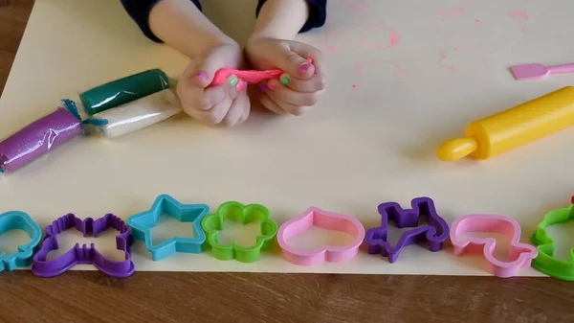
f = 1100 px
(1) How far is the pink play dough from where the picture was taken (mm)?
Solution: Around 986 millimeters.
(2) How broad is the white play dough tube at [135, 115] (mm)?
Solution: My estimate is 26 millimeters.
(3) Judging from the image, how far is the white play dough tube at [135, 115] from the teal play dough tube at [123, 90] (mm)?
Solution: Straight line: 35 millimeters.
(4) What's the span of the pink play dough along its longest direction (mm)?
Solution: I'd guess 92 millimeters.
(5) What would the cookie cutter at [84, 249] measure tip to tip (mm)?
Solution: Roughly 80 millimeters.
